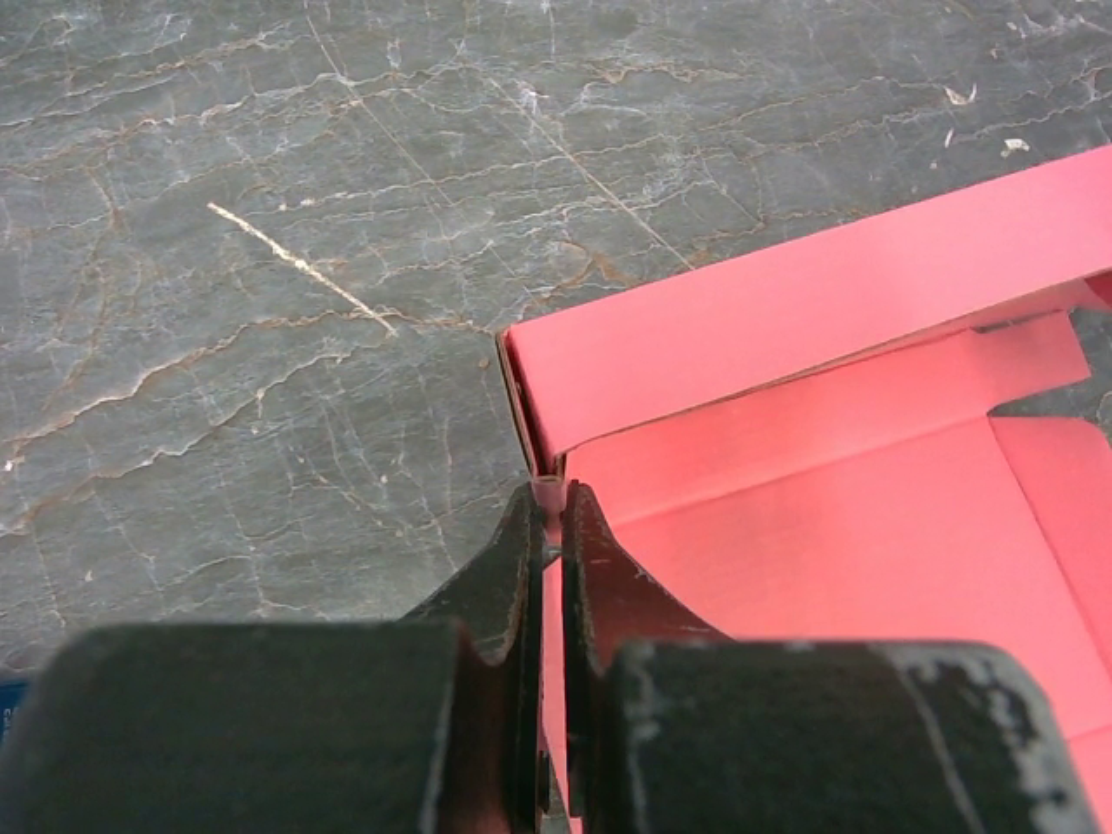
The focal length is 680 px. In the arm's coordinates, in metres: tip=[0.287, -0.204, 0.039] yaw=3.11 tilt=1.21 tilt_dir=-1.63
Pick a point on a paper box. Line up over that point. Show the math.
Paper box: at (770, 412)
Where the gripper would land: (555, 507)
Gap right in the picture ≈ 0.059 m
Gap up in the picture ≈ 0.031 m
Picture right, in the arm's axes = (cos(yaw), sin(yaw)) = (cos(3.11), sin(3.11)) = (-1.000, 0.032)
Picture up, in the arm's axes = (-sin(yaw), cos(yaw)) = (-0.032, -1.000)
Move = gap right × picture right + gap up × picture up = 0.059 × (-1.000, 0.032) + 0.031 × (-0.032, -1.000) = (-0.060, -0.029) m
Goal = tip + move = (0.287, -0.204) + (-0.060, -0.029) = (0.227, -0.233) m
Length of the move = √((-0.060)² + (-0.029)²) = 0.067 m
Lined up to begin with (within 0.02 m)? 0.067 ≥ 0.02, so no
